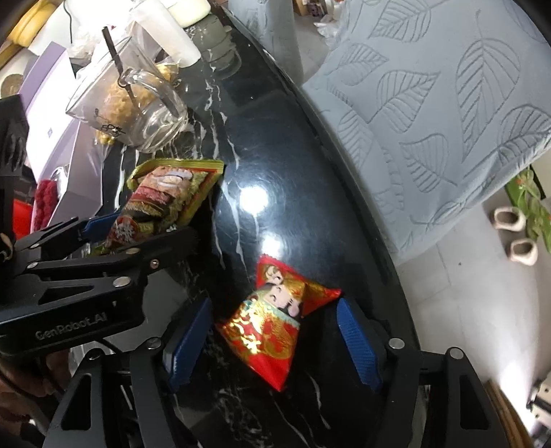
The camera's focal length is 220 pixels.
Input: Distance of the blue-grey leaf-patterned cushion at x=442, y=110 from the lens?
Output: 0.20 m from the camera.
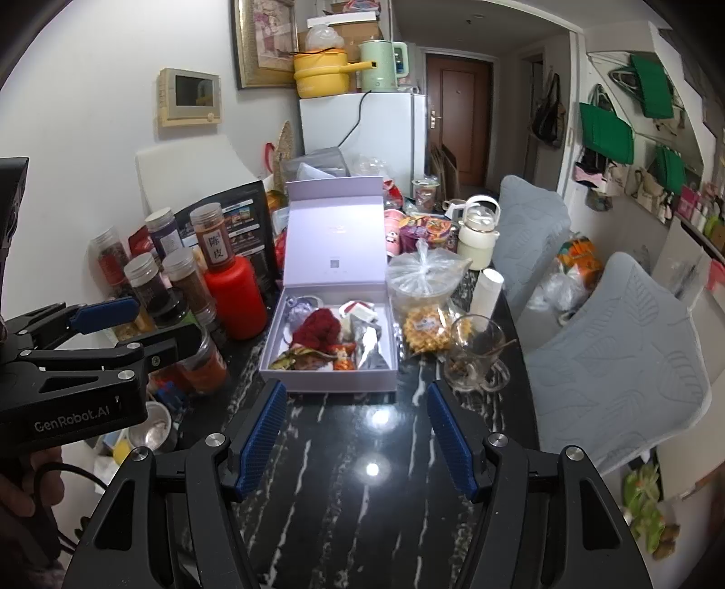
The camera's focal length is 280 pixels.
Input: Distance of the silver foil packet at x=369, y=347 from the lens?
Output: 0.47 m from the camera.
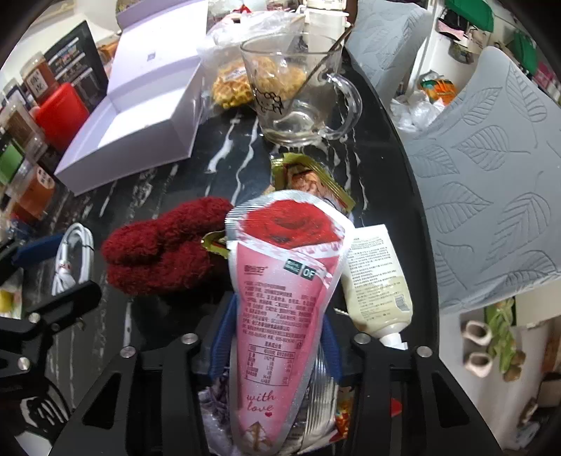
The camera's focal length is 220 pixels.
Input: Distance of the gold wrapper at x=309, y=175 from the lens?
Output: 0.15 m from the camera.
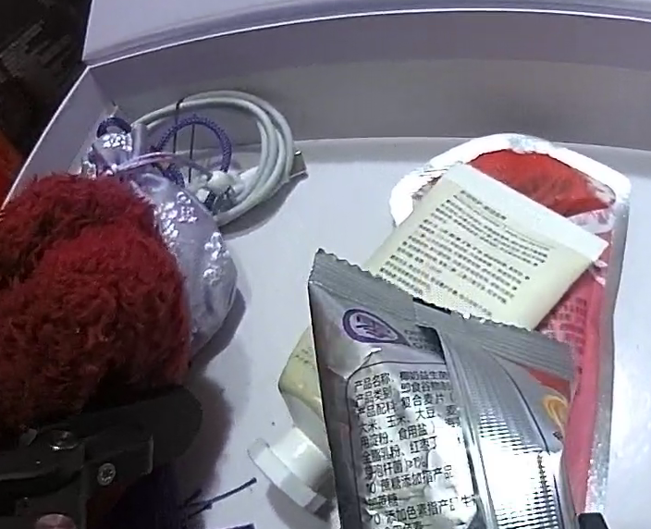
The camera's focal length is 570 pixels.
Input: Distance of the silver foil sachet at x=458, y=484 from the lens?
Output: 0.08 m from the camera.
